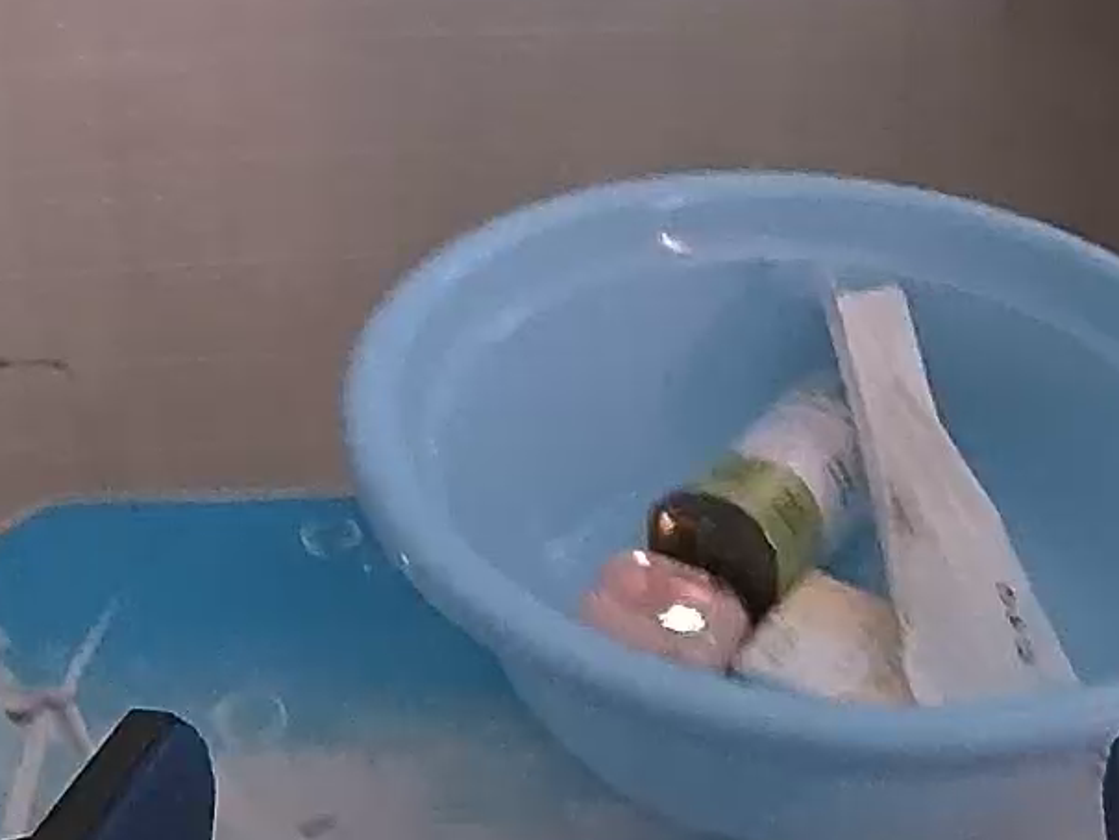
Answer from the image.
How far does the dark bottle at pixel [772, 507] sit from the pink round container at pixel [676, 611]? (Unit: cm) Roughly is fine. Straight-line distance, the pink round container at pixel [676, 611] to the dark bottle at pixel [772, 507]: 4 cm.
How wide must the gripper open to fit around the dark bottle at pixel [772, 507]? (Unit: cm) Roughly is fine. The dark bottle at pixel [772, 507] measures 4 cm across.
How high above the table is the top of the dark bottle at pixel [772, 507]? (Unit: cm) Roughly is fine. The top of the dark bottle at pixel [772, 507] is 5 cm above the table.
